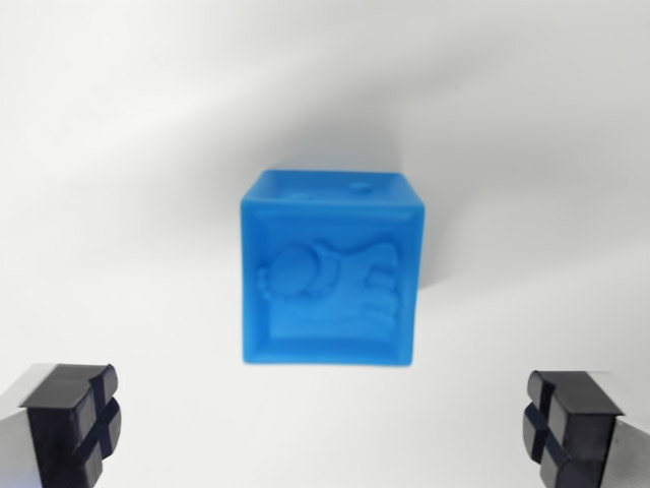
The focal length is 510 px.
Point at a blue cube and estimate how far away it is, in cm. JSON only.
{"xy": [332, 238], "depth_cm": 15.4}
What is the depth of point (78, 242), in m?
0.207
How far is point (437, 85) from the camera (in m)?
0.188
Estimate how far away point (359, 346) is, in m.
0.161
